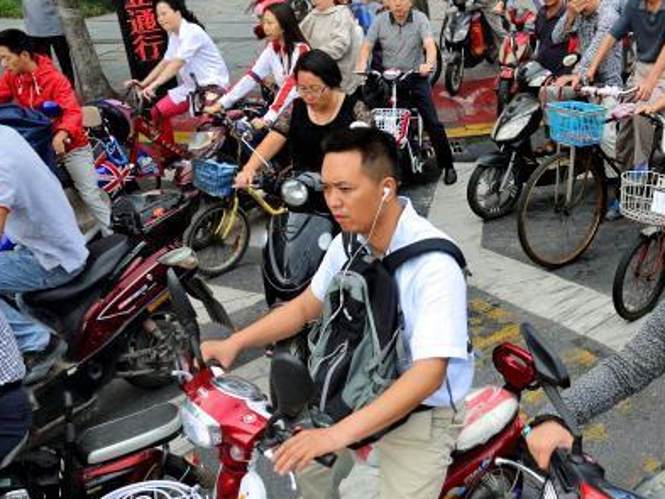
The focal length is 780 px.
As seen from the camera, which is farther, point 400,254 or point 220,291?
point 220,291

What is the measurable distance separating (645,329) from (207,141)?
18.3ft

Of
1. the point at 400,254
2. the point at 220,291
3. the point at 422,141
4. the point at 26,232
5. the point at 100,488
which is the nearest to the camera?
the point at 400,254

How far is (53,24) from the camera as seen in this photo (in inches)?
444

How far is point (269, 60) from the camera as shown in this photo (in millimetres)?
7074

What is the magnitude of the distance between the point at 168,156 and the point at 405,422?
5944mm

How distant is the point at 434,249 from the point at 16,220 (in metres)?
2.43

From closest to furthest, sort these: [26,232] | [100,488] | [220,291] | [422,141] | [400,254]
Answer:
[400,254], [100,488], [26,232], [220,291], [422,141]

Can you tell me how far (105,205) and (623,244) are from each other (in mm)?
4155

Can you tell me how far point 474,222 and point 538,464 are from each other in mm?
4814

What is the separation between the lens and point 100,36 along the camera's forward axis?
17.5 metres

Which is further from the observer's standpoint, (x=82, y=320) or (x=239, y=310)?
(x=239, y=310)

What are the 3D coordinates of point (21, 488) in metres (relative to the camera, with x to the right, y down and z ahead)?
(-1.16, 0.92, 3.27)

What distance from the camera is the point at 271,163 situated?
6136 millimetres

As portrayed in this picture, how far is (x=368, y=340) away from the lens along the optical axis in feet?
8.11

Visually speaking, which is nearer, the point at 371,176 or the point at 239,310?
the point at 371,176

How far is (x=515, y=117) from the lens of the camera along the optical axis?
6.00m

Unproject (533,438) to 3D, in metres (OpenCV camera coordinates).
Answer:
(0.57, 0.53, 2.11)

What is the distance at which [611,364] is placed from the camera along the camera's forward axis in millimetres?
2358

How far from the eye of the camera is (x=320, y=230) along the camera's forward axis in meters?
4.47

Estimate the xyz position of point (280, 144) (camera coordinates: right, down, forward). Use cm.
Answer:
(-31, -68, 529)

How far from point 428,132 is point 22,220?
14.4 ft

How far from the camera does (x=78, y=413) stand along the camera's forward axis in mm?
4350
